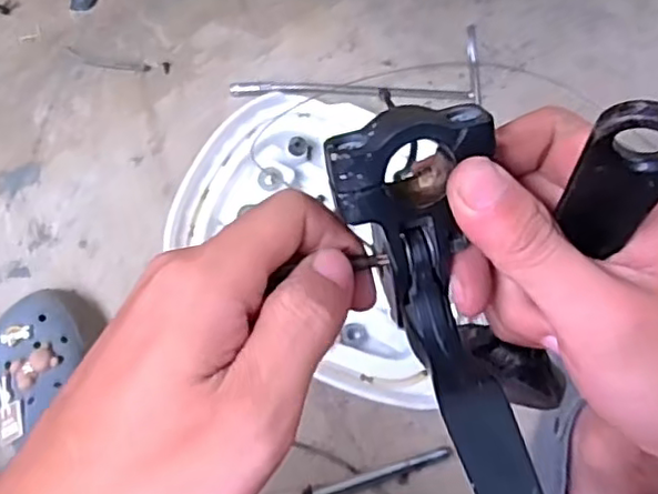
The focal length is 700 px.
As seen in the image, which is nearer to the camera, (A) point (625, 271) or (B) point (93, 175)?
(A) point (625, 271)

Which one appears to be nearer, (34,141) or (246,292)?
(246,292)

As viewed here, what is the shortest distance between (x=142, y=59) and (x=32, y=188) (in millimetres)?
192

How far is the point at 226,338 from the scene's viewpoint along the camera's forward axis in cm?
18.6

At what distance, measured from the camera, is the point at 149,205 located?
740mm

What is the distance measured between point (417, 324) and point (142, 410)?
0.312 feet

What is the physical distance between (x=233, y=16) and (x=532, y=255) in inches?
27.08

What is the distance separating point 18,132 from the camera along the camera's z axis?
761 mm

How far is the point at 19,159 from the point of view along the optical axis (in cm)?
75.5

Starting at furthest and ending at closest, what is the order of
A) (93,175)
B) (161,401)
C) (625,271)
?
1. (93,175)
2. (625,271)
3. (161,401)

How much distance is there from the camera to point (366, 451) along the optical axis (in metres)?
0.696

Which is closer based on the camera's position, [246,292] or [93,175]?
[246,292]

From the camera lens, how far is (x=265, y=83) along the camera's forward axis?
2.533ft

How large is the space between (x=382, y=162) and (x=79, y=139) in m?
0.641

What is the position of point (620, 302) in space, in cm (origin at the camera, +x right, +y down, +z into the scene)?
(7.9, 1.4, 19.4)

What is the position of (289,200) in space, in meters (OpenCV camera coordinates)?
(-0.013, -0.015, 0.212)

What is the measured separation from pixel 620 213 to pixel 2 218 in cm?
69.2

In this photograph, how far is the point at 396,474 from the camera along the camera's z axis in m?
0.695

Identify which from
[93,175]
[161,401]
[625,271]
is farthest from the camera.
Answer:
[93,175]

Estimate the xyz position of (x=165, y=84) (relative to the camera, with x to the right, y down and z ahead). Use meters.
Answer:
(-0.189, -0.188, 0.783)

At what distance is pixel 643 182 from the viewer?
18.5 centimetres

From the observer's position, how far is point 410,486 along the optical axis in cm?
69.9
